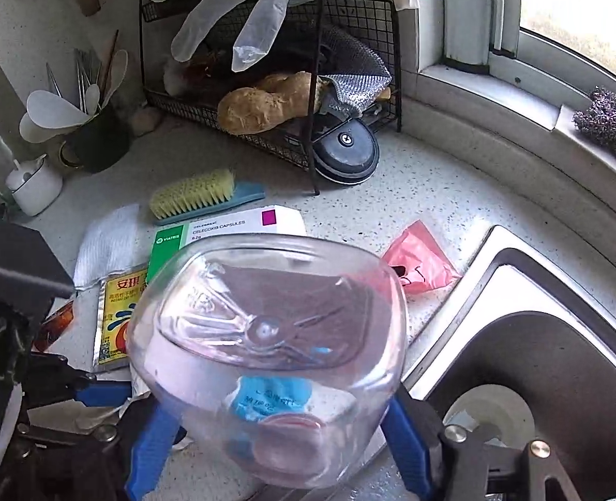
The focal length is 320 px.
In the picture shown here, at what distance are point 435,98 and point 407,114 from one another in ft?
0.14

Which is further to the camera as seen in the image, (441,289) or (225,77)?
(225,77)

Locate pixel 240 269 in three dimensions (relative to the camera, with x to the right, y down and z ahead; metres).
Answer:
(-0.022, 0.006, 0.101)

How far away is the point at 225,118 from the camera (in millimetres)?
260

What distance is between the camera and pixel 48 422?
7.10 inches

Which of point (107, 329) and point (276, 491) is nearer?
point (276, 491)

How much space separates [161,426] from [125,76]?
53.5 centimetres

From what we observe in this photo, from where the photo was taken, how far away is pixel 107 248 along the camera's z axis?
27.9 centimetres

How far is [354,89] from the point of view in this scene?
0.25m

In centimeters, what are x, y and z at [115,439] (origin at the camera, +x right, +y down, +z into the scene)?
(-5.1, 4.9, 6.1)

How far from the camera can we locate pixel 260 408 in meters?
0.07

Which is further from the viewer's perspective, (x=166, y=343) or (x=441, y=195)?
(x=441, y=195)

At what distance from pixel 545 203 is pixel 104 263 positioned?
1.500 ft

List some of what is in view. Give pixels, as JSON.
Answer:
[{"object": "sink", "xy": [590, 375]}, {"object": "clear bottle", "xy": [269, 359]}]

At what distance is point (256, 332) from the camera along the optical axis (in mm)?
91

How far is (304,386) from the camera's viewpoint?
0.255 feet

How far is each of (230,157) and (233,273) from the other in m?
0.29

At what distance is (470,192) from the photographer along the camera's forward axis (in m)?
0.29
